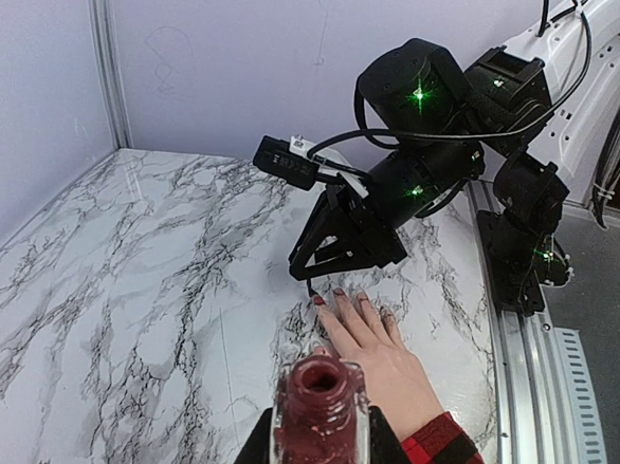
Depth estimate for point [479, 404], please.
0.28 m.
i need the depth for point [312, 360]
0.07 m.
Can you estimate how far point [192, 319] is from point [528, 8]?
0.65 m.
Please determine how far apart point [312, 360] and point [239, 37] are.
0.63 m.
Estimate the distance that separates point [472, 198] and point [161, 146].
0.64 m.
what is distance of point [192, 319] to the camera
0.36 m.
